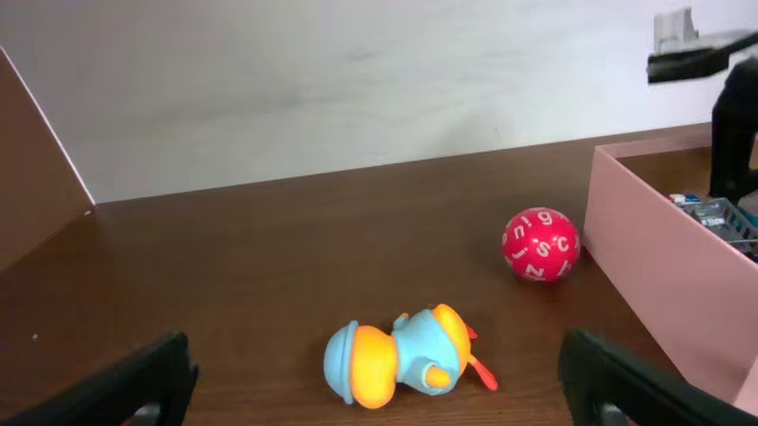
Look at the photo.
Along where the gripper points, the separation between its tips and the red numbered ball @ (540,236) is 208 millimeters.
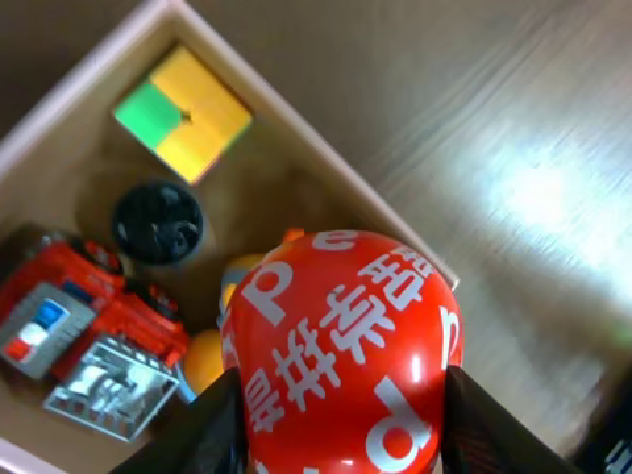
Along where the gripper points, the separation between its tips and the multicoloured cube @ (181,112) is 152 millimeters.
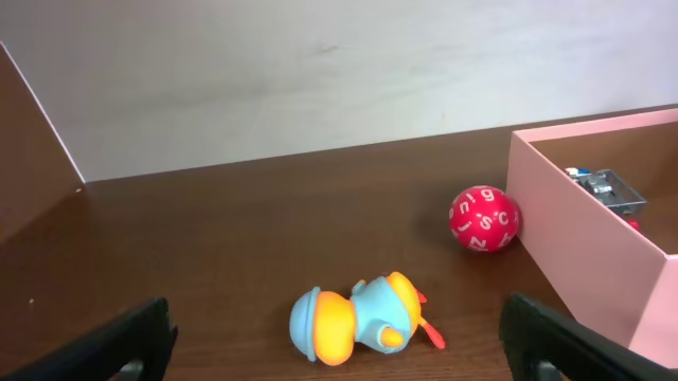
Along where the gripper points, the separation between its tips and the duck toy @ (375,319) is 112 millimeters.
